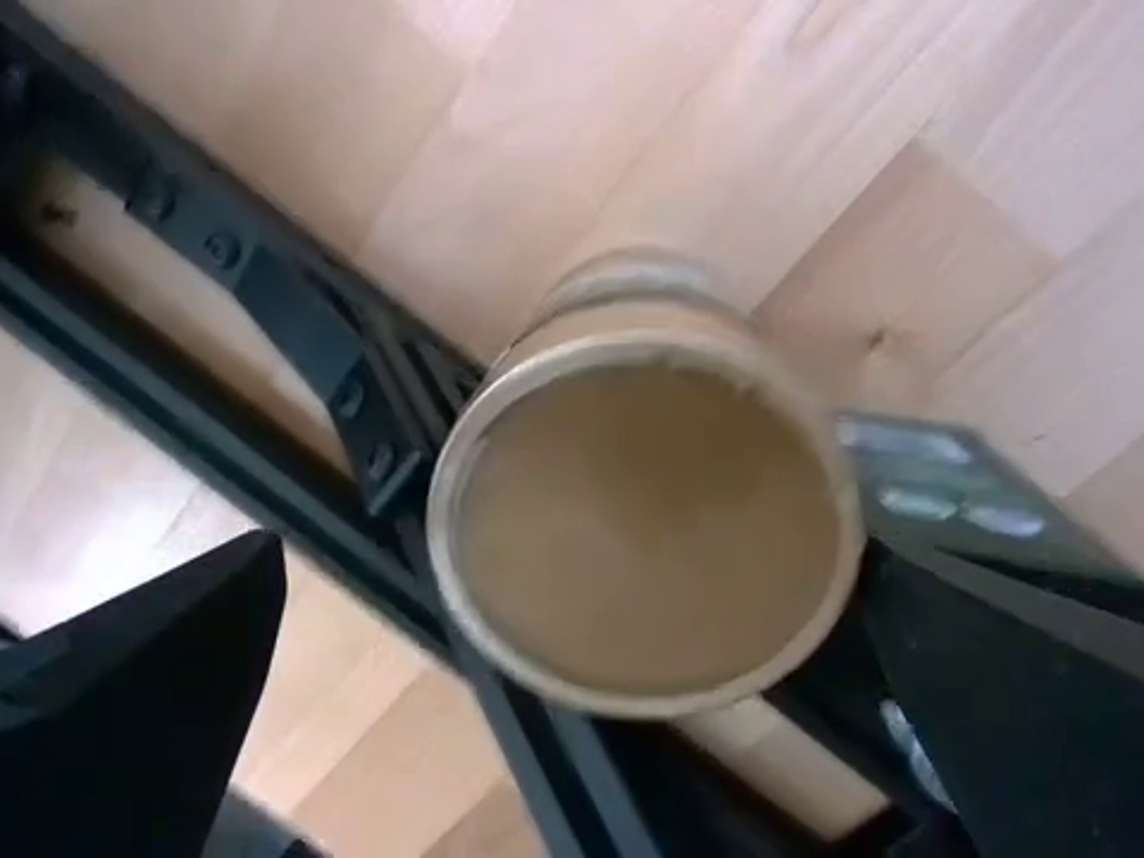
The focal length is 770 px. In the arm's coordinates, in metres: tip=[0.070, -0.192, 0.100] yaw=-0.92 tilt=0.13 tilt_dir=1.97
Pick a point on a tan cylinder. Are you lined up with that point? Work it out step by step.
Tan cylinder: at (649, 527)
Going straight down, the gripper lands at: (555, 571)
Error right in the picture ~ 0.013 m
Error up in the picture ~ 0.009 m
Picture right, in the arm's axes = (cos(yaw), sin(yaw)) = (cos(-0.92), sin(-0.92)) = (0.606, -0.796)
Picture up, in the arm's axes = (-sin(yaw), cos(yaw)) = (0.796, 0.606)
Move = error right * picture right + error up * picture up = 0.013 * (0.606, -0.796) + 0.009 * (0.796, 0.606) = (0.015, -0.005) m
Target = tip + move = (0.070, -0.192) + (0.015, -0.005) = (0.085, -0.197) m
Distance to move = sqrt(0.015**2 + (-0.005)**2) = 0.016 m
Lined up (within 0.02 m)? 0.016 < 0.02, so yes
